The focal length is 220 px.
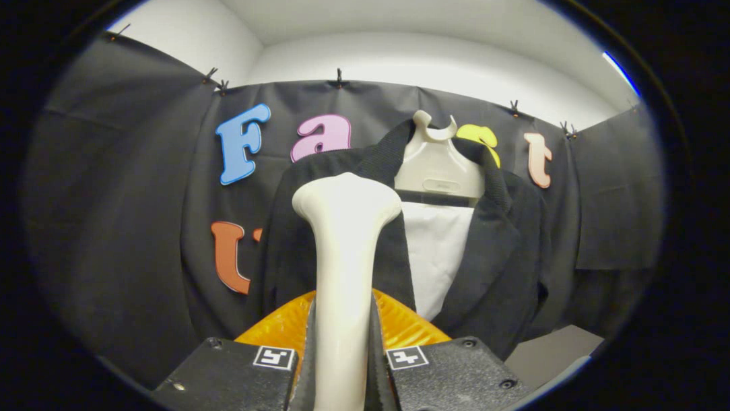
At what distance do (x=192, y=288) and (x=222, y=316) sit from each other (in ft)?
0.62

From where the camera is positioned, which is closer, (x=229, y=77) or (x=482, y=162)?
(x=482, y=162)

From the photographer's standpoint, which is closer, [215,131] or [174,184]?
[174,184]

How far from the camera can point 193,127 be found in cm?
66.4

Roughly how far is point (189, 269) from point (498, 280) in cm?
98.1

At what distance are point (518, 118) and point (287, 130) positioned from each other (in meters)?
1.02

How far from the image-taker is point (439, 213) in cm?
24.4

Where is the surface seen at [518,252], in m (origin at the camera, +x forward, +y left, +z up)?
(0.237, -0.207, -0.069)

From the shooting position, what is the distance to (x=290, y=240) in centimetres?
24.3

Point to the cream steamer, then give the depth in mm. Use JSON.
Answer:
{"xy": [345, 283], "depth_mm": 112}

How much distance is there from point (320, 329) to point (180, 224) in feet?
2.97

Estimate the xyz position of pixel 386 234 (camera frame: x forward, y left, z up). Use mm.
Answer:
(233, -24, -36)

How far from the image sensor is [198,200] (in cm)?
68.3

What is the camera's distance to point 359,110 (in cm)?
77.8

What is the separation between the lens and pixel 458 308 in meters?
0.20

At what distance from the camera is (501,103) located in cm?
78.0

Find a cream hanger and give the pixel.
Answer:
(438, 162)

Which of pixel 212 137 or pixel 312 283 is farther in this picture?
pixel 212 137

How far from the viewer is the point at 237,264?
0.65m
